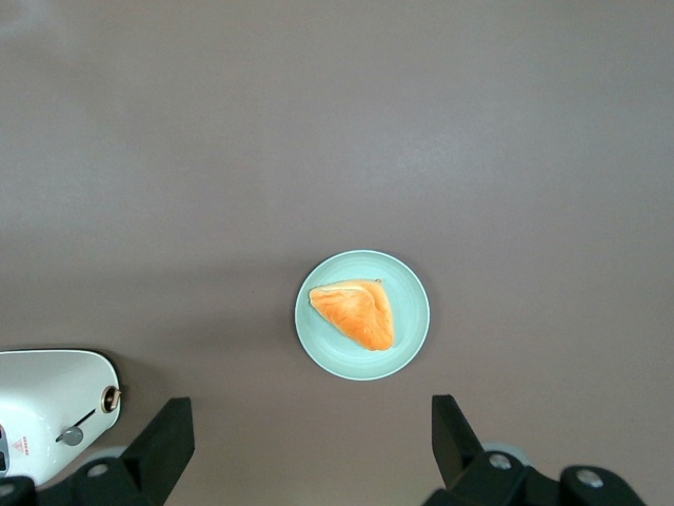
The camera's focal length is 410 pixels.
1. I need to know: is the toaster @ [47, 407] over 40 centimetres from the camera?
Yes
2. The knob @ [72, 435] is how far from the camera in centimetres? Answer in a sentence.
The camera is separated from the knob @ [72, 435] by 50.7 centimetres.
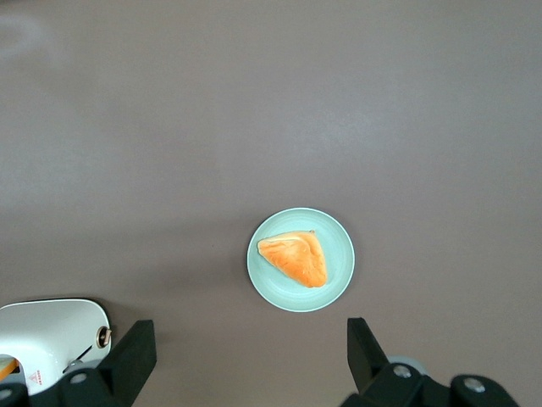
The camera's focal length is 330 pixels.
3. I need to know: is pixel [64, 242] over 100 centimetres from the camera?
No
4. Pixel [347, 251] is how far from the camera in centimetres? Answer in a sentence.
The camera is separated from pixel [347, 251] by 61.2 centimetres.
